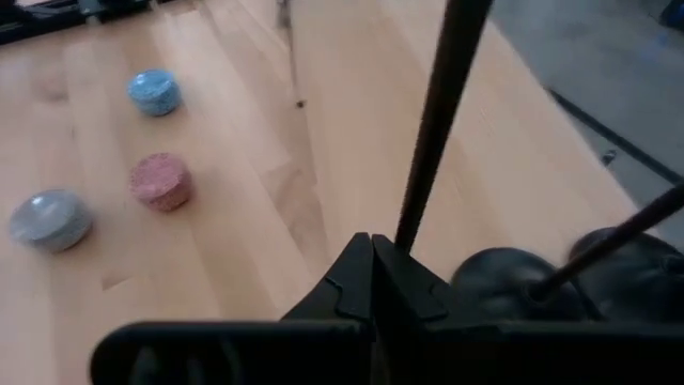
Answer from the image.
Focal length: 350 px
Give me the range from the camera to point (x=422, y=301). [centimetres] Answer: In this image, the depth of point (x=422, y=301) is roughly 6.6 cm.
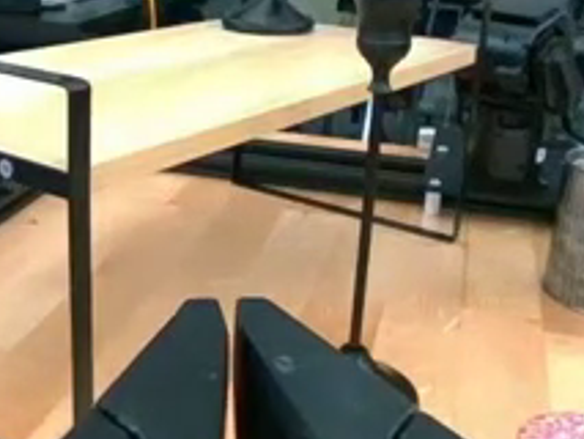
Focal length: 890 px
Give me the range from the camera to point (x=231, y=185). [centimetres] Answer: In this image, the depth of point (x=231, y=185) is roughly 78.3 cm.
